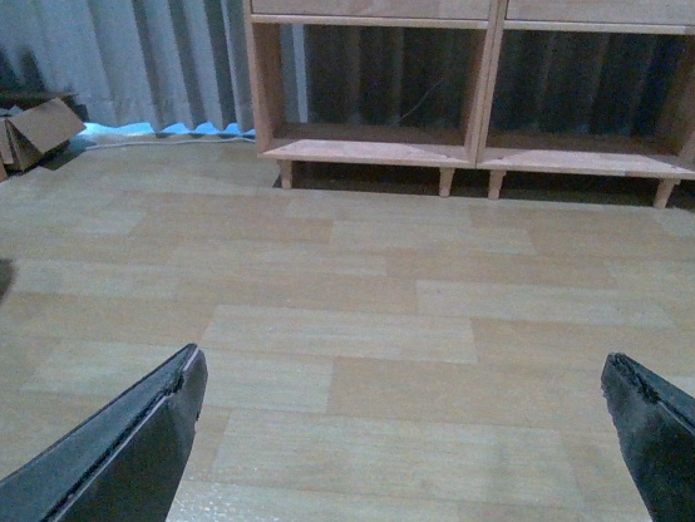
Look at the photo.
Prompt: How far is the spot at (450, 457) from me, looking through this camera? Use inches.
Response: 27.2in

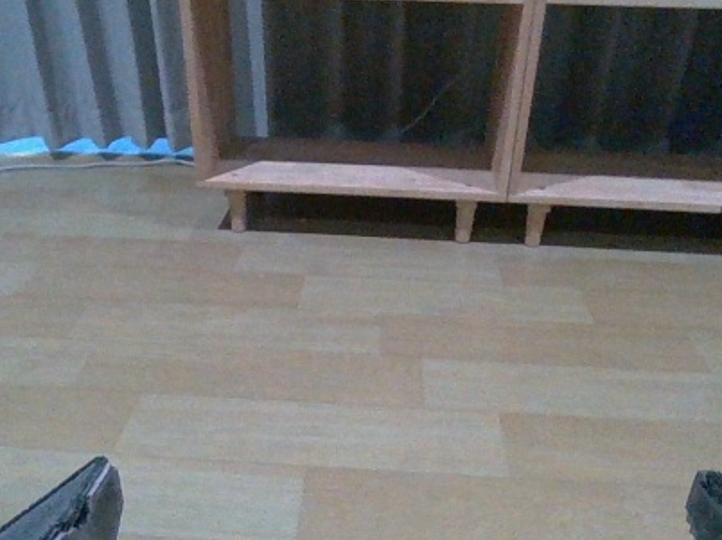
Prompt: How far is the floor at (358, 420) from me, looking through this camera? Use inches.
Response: 36.7in

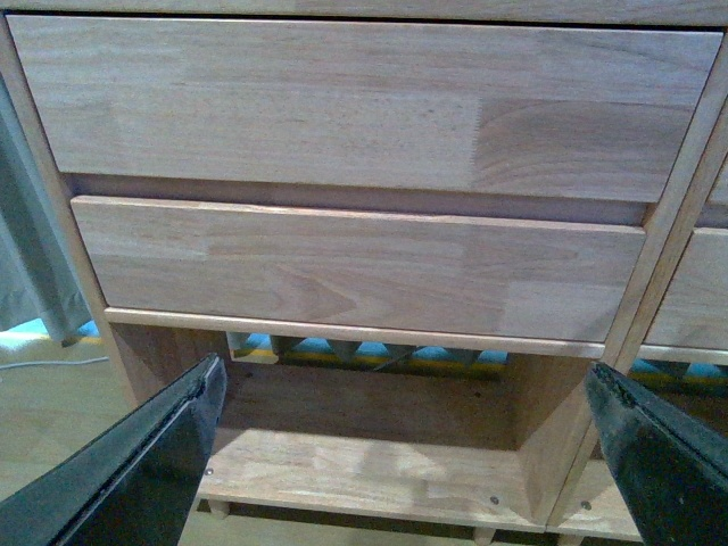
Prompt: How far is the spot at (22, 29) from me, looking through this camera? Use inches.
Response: 14.0in

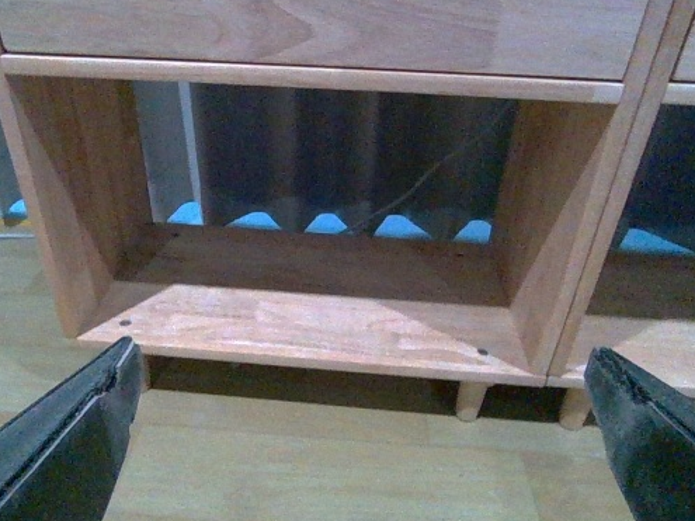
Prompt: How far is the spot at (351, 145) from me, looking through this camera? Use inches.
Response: 34.5in

